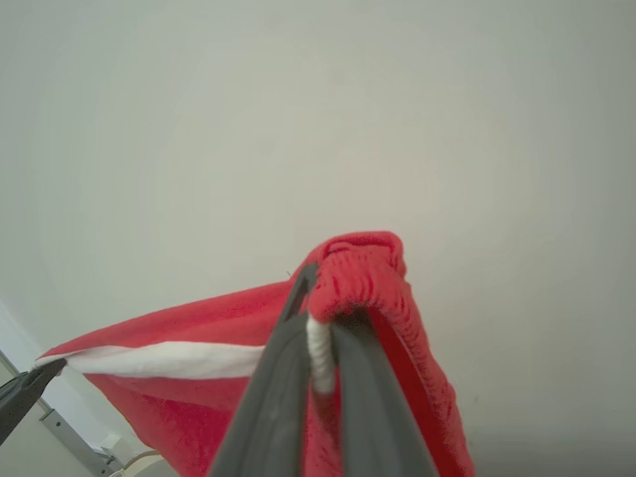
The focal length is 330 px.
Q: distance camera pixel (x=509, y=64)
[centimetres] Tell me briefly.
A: Its depth is about 24.8 centimeters.
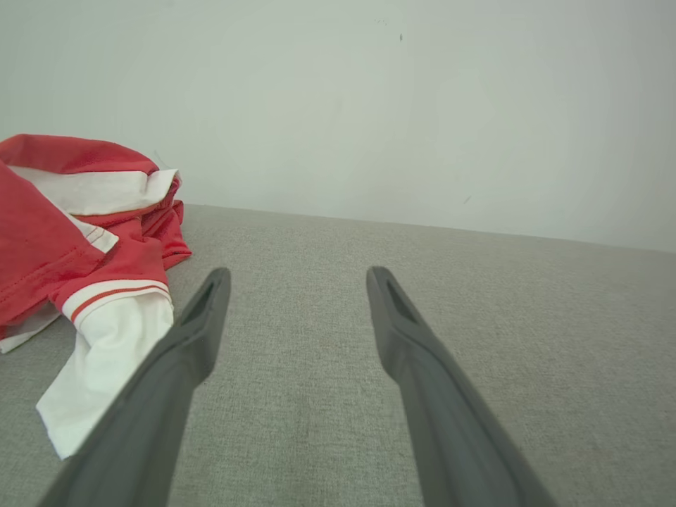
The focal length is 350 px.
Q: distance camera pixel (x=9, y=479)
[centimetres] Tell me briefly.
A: Its depth is about 13.2 centimeters.
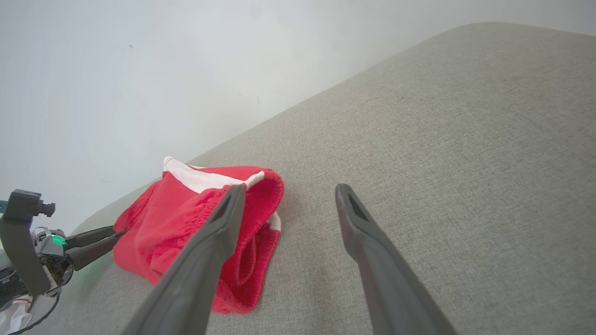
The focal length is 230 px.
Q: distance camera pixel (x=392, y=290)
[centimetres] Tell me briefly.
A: Its depth is about 6.3 centimeters.
